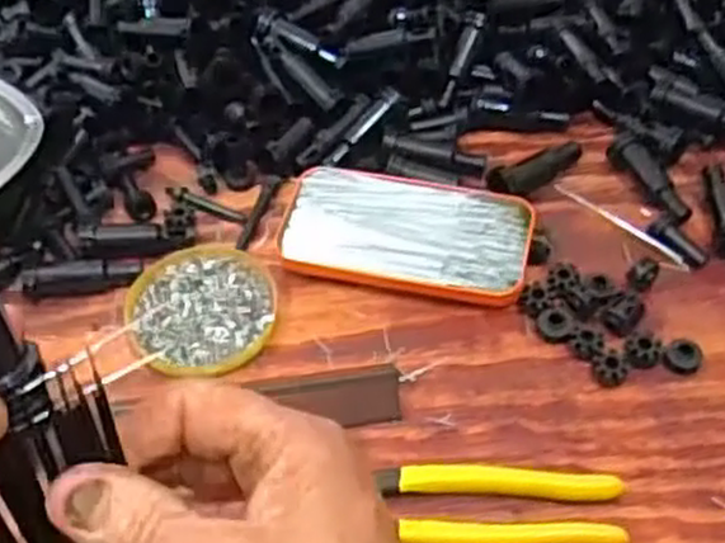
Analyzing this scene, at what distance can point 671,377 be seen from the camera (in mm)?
506

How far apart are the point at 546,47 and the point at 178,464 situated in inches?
16.88

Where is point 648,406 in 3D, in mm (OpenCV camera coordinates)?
(151, 71, 497)

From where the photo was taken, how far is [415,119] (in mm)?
627

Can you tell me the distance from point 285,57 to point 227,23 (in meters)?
0.05

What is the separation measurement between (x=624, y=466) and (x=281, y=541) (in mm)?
271

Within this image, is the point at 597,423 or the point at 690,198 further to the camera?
the point at 690,198

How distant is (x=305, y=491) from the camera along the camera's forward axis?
0.878ft

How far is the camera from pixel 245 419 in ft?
0.92

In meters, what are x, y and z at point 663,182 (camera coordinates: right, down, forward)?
(0.186, -0.055, 0.581)

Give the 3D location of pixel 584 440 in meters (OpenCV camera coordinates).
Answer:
(0.114, 0.087, 0.486)

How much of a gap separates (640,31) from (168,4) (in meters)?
0.33

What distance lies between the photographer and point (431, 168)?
1.921ft

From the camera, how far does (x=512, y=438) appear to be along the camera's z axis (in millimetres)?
487

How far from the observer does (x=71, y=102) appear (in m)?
0.62

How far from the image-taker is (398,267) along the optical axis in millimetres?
545

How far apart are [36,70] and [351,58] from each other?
21.8 centimetres

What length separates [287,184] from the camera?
0.59m

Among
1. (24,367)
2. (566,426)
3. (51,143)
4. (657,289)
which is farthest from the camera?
(51,143)

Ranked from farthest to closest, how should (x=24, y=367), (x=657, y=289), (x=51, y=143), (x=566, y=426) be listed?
(x=51, y=143) > (x=657, y=289) > (x=566, y=426) > (x=24, y=367)

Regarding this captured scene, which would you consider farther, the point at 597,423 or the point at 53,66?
the point at 53,66

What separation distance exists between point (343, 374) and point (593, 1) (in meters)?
0.34
